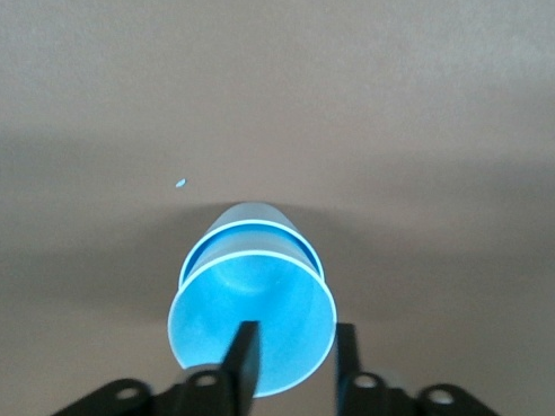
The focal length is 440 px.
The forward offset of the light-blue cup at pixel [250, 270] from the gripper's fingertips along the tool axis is 122mm.
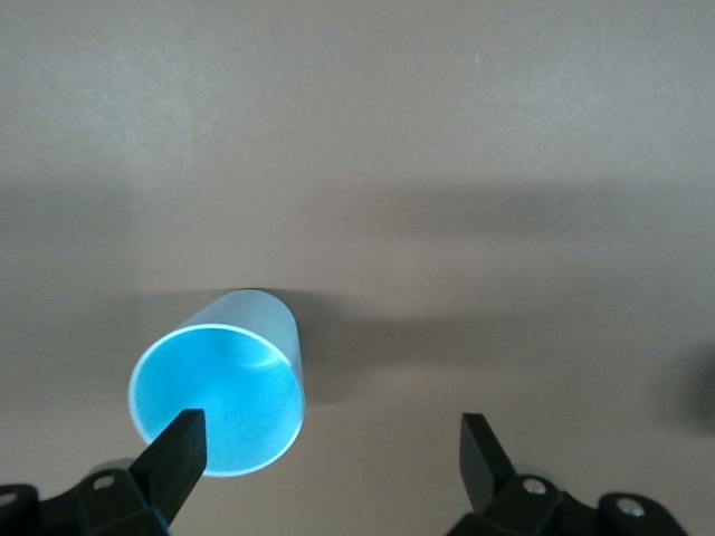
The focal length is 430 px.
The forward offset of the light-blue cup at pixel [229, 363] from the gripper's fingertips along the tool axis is 108mm.
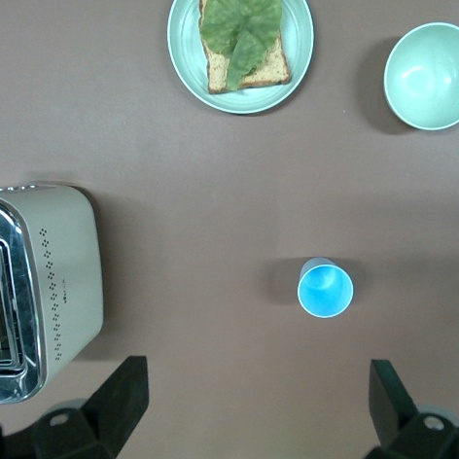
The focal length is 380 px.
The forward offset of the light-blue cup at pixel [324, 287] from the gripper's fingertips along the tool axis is 425mm.
